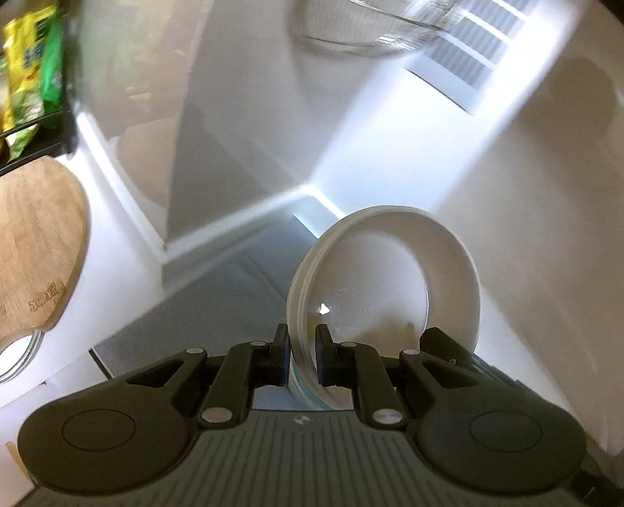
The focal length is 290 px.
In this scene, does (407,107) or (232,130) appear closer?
(232,130)

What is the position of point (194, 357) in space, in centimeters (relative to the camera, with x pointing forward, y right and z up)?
(8.5, -3.6, -3.2)

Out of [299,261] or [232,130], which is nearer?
[232,130]

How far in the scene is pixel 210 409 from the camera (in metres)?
0.060

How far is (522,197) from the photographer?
1.205 feet

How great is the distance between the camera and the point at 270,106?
0.704 ft

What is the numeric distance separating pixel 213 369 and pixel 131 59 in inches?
11.58

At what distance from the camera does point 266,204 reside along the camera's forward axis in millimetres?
349

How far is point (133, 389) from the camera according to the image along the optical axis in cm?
6.2

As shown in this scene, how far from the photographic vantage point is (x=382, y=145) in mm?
338

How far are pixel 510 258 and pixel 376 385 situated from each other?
0.485 metres

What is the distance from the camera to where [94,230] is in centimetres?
28.2

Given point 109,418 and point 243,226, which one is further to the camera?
point 243,226

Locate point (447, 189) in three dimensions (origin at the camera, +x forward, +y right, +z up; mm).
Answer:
(314, 166, 82)

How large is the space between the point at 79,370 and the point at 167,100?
255mm

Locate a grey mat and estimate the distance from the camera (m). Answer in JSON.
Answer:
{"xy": [218, 304], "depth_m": 0.294}

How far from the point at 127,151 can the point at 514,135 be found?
0.526 meters

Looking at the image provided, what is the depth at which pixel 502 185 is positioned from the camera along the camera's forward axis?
15.06 inches

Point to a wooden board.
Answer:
(35,249)
